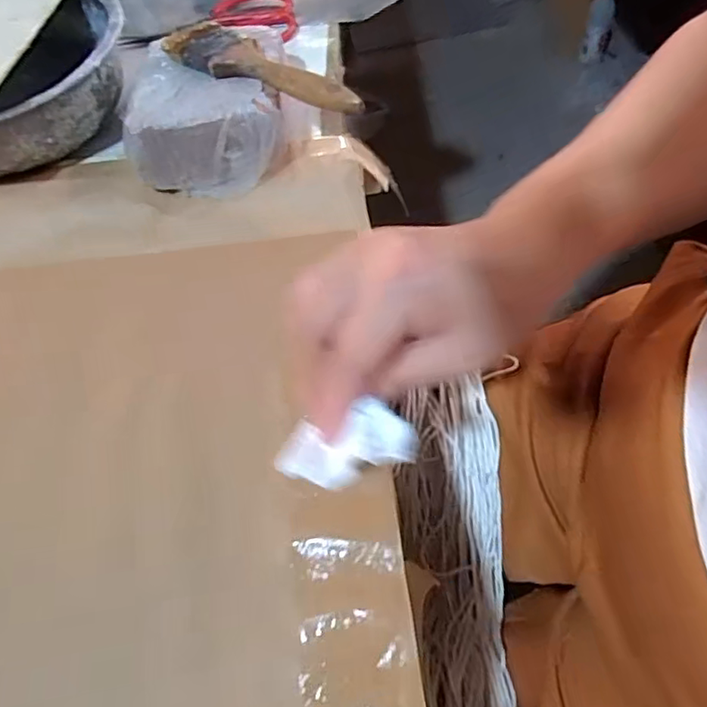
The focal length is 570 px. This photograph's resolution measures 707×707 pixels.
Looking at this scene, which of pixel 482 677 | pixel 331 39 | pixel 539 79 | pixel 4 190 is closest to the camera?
pixel 482 677

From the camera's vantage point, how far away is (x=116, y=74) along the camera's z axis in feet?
1.536

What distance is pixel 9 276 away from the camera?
35.1cm

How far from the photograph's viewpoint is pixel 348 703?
0.786ft

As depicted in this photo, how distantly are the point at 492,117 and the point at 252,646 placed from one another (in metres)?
1.544

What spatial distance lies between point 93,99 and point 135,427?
282mm

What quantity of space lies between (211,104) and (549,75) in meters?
1.463

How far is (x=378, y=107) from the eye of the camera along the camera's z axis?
151.7cm

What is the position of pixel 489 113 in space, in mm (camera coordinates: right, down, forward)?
(378, -671, 1540)

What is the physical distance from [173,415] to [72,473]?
0.215 ft

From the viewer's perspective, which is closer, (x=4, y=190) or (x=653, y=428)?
(x=653, y=428)

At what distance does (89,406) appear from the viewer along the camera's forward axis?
335 mm

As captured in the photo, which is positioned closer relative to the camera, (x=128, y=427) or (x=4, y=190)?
(x=128, y=427)

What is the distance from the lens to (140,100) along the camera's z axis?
0.404m

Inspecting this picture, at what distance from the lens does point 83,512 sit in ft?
1.065

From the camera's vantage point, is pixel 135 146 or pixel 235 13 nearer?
pixel 135 146

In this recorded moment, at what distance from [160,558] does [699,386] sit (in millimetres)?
290

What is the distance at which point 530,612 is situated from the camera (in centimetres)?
42.6

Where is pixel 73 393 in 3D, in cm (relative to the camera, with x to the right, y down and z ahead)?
(-16.5, 2.3, 33.6)

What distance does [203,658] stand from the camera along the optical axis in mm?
284

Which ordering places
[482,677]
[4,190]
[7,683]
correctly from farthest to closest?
1. [4,190]
2. [482,677]
3. [7,683]

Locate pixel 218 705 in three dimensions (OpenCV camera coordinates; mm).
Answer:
(-61, 156, 271)

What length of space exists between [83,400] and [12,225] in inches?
7.14
